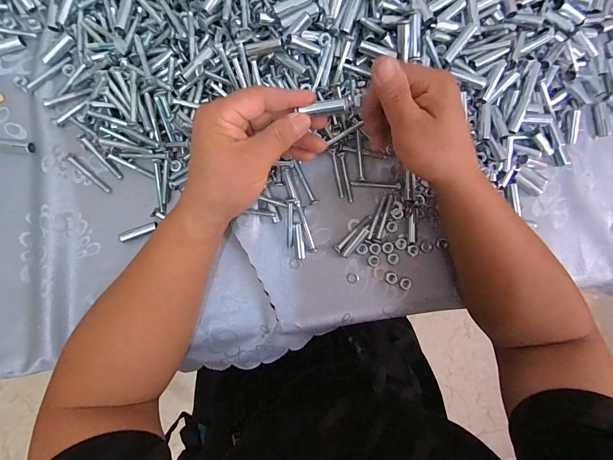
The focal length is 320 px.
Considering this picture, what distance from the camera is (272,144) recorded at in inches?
9.82

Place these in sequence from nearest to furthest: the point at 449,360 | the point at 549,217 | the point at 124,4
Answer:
the point at 124,4, the point at 549,217, the point at 449,360

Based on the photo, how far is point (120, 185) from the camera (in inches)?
13.47

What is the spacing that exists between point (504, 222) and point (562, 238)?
0.160m

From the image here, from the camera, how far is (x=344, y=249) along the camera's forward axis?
351mm

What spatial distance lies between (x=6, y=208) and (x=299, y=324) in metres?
0.334

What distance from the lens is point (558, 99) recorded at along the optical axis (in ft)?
1.211

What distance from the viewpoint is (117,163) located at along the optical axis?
0.339m

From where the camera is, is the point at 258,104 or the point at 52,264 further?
the point at 52,264

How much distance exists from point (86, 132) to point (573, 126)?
21.16 inches

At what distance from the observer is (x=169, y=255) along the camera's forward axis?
264 mm

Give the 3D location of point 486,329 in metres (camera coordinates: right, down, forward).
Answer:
(0.201, 0.110, 0.353)

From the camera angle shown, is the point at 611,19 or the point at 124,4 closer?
the point at 124,4

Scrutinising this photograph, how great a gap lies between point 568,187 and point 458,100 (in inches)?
9.32

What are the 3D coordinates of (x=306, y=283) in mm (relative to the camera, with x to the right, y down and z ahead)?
(0, 60, 356)

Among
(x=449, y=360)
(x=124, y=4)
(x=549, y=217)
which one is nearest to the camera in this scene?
(x=124, y=4)

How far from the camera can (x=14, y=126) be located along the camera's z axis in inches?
13.23

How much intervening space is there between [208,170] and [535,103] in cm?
36.3

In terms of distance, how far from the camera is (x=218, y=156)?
24.1 cm

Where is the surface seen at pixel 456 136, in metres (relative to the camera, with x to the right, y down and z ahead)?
(0.121, -0.076, 0.257)

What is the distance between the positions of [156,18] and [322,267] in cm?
30.8

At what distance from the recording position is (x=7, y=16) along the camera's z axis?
0.331 metres

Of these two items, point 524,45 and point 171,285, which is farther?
point 524,45
